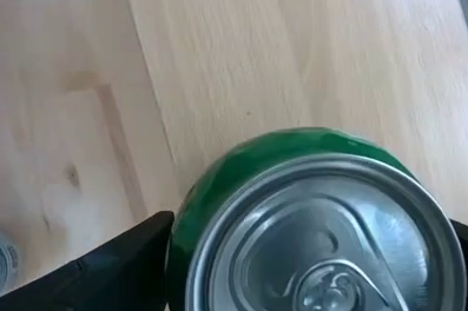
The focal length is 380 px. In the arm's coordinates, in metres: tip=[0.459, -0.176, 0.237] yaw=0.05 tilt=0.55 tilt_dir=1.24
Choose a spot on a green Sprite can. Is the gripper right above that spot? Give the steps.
Green Sprite can: pixel (320, 269)
Going straight down, the gripper lands at: (306, 230)
Error right in the picture: about -0.009 m, after correcting for the viewing angle (in raw pixels, the point is right of the landing spot)
Error up in the picture: about -0.007 m
Picture right, in the arm's axes = (cos(yaw), sin(yaw)) = (cos(0.05), sin(0.05)) = (0.999, 0.050)
Picture up, in the arm's axes = (-sin(yaw), cos(yaw)) = (-0.050, 0.999)
Move = error right * picture right + error up * picture up = -0.009 * (0.999, 0.050) + (-0.007) * (-0.050, 0.999) = (-0.009, -0.007) m
New position = tip + move = (0.459, -0.176) + (-0.009, -0.007) = (0.450, -0.183) m
Length of the move = sqrt((-0.009)^2 + (-0.007)^2) = 0.011 m
Lined up (within 0.02 m)? 0.011 < 0.02, so yes
